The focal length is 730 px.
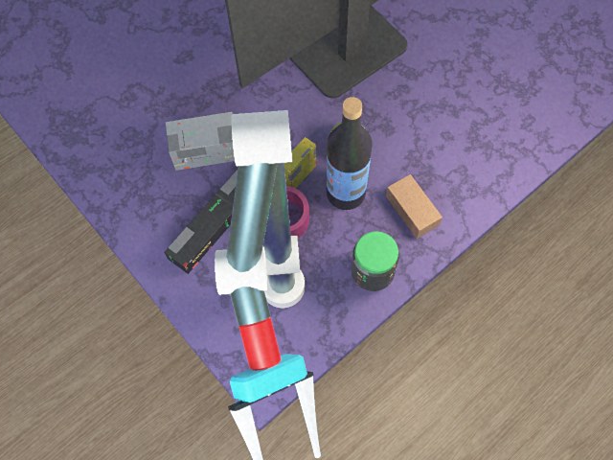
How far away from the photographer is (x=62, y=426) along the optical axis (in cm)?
198.7

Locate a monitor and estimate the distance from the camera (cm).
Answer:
[304, 24], 135.0 cm

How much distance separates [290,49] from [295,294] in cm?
46.8

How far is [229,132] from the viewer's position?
1.369m

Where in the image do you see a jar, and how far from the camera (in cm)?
(374,261), 123.1 cm

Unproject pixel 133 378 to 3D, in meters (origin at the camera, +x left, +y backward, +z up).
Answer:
(0.480, -2.036, -0.411)

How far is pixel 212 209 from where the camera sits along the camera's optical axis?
134.6 cm

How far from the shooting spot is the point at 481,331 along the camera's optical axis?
2071mm

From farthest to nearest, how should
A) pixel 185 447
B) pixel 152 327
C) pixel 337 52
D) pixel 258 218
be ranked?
pixel 152 327
pixel 185 447
pixel 337 52
pixel 258 218

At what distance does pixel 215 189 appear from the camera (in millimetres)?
1404

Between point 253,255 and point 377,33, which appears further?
point 377,33

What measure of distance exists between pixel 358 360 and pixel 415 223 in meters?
0.814

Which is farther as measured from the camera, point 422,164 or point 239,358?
point 422,164

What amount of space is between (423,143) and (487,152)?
0.125 meters

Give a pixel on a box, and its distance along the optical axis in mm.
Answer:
(301,163), 1339 mm

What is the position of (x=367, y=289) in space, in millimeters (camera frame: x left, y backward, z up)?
(-109, -1309, -108)

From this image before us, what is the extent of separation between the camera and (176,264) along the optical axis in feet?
4.353

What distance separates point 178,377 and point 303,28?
1093mm

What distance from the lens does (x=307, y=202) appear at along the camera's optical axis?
1336mm

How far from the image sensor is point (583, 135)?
143.8 centimetres
